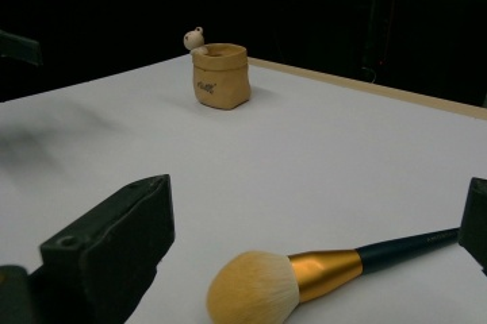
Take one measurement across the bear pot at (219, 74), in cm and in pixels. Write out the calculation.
True size ≈ 8.0 cm
Edge pixels: (193, 73), (248, 61)
Size in pixels = sqrt((248 - 193)^2 + (73 - 61)^2) = 56 px
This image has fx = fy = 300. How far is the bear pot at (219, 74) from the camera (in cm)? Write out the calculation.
Depth = focal length * true size / size in pixels = 300 * 8.0 / 56 = 42.9 cm
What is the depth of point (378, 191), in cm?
27.0
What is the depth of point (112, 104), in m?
0.458
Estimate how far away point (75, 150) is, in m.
0.344
